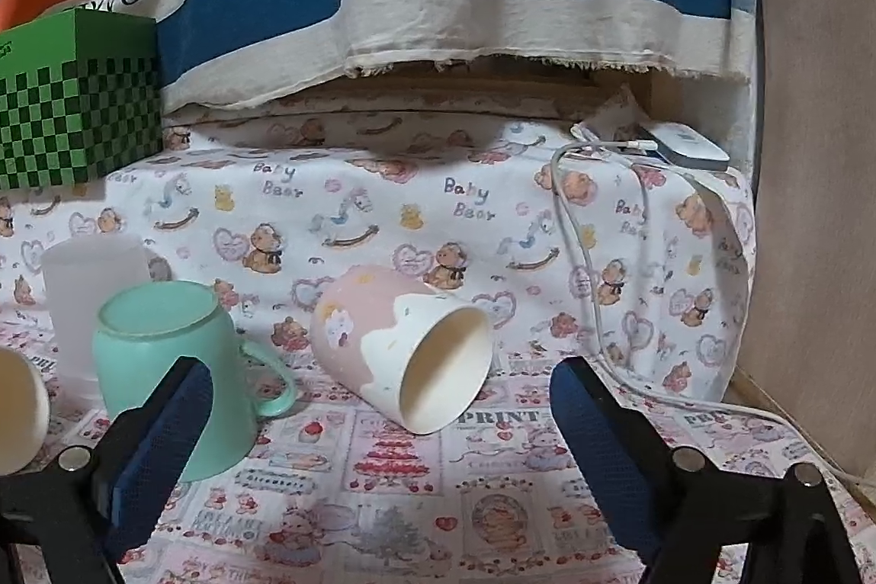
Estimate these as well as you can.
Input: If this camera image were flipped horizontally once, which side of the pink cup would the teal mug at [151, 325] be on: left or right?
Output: right
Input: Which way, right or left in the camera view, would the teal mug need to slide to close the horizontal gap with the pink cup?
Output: right
